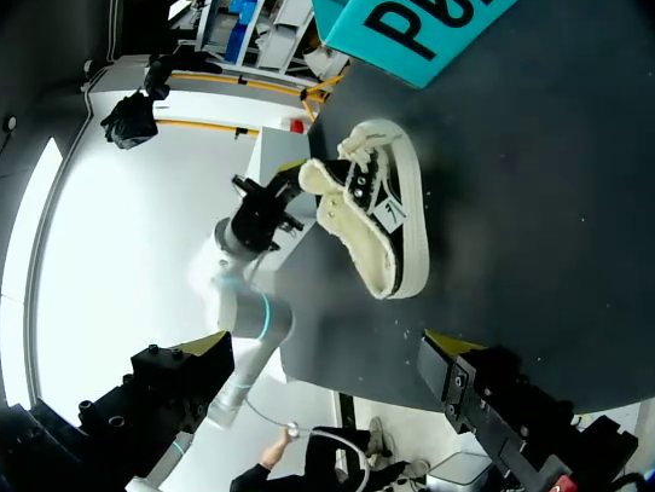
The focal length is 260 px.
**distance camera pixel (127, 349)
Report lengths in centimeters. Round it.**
120 centimeters

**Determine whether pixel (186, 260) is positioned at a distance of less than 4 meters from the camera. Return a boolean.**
true

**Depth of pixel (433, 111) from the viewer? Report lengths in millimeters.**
281 millimeters

